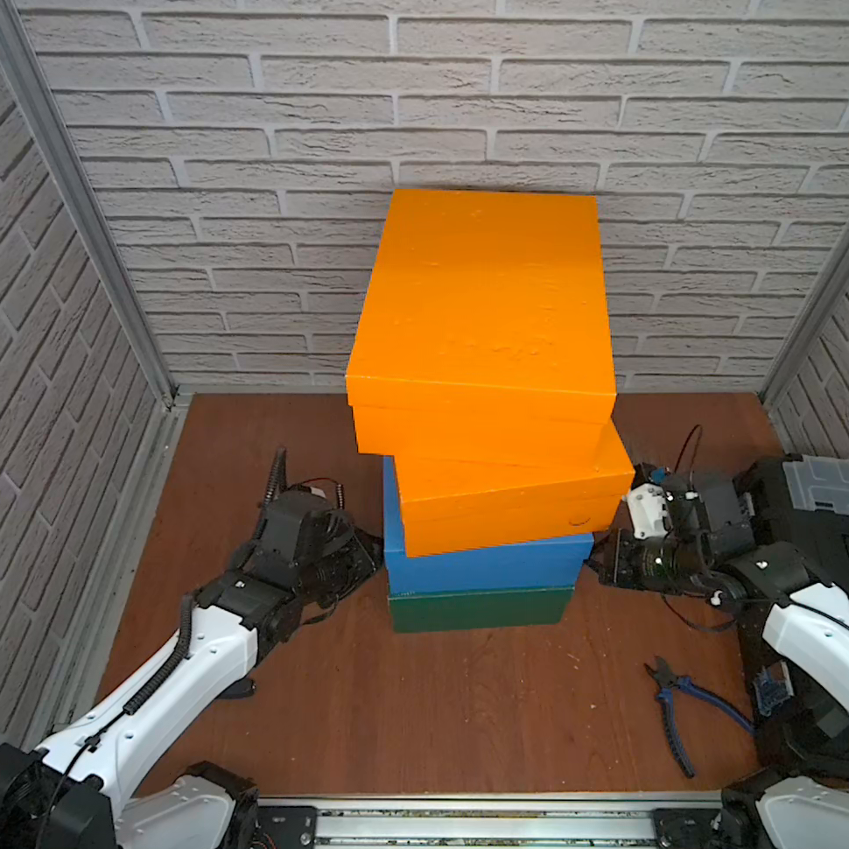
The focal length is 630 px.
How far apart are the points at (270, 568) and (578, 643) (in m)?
0.495
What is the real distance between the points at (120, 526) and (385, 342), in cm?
72.2
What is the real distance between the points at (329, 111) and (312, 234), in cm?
19.7
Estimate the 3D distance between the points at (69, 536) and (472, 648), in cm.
62.6
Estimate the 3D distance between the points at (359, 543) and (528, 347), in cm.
29.9
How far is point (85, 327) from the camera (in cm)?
99.0
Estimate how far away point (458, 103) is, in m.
0.860
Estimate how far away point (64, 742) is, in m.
0.438
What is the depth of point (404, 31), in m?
0.790
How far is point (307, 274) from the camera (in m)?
1.072
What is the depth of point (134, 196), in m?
0.967
